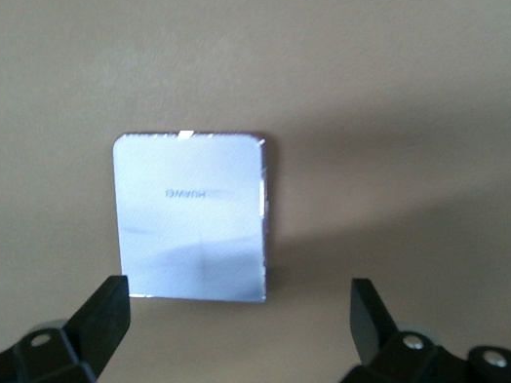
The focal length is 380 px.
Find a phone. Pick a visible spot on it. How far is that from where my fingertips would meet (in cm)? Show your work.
Where the fingertips would meet: at (243, 287), depth ≈ 16.4 cm
Phone: at (191, 187), depth ≈ 18.4 cm
Ahead = object depth - fingertip depth = 18.4 - 16.4 = 2.0 cm
Right of the fingertips ≈ -2.7 cm
Down from the fingertips ≈ -4.2 cm
Distance = sqrt(ahead^2 + right^2 + down^2) = sqrt(2.0^2 + (-2.7)^2 + (-4.2)^2) = 5.4 cm
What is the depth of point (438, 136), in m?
0.19
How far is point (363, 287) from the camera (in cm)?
13.6
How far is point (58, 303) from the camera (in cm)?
21.3
